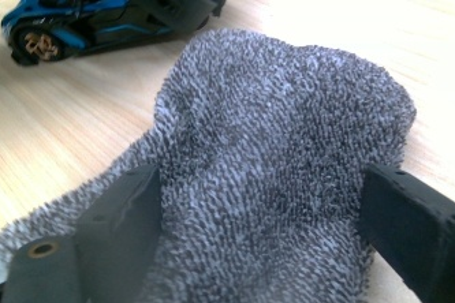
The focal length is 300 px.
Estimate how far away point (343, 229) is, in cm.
9.1
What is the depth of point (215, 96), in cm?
10.3
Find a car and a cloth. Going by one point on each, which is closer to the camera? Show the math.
Car: pixel (82, 26), depth ≈ 16.7 cm
Cloth: pixel (273, 137), depth ≈ 9.6 cm
Compare the depths: 9.6 < 16.7
Closer to the camera: cloth
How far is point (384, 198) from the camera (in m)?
0.080
